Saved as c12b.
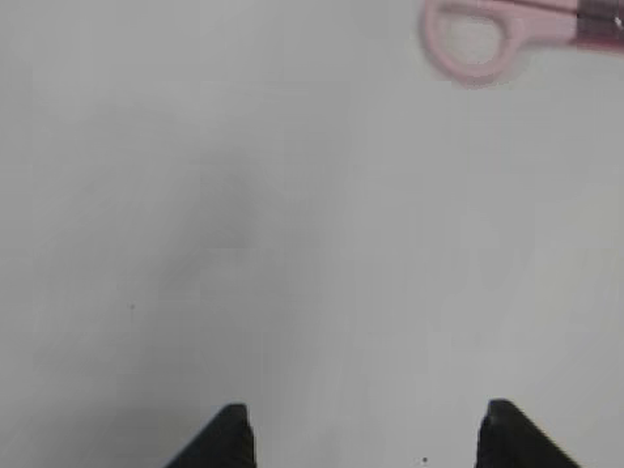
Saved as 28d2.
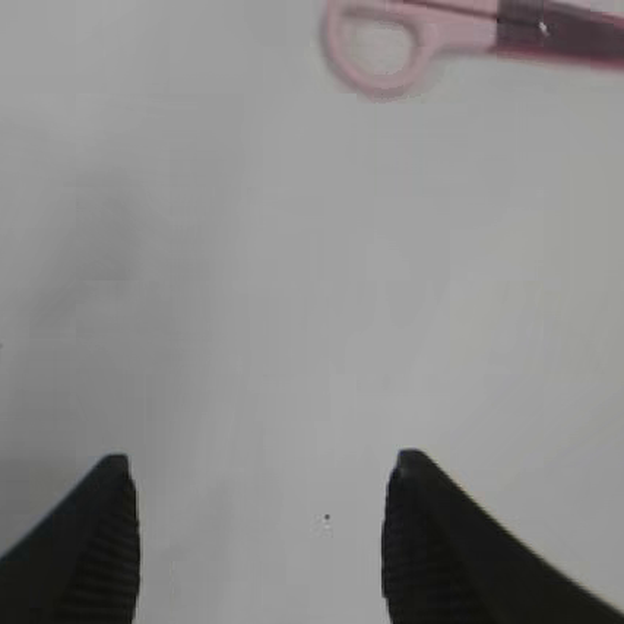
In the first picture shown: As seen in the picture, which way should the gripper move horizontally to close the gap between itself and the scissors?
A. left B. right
B.

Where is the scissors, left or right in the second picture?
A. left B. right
B.

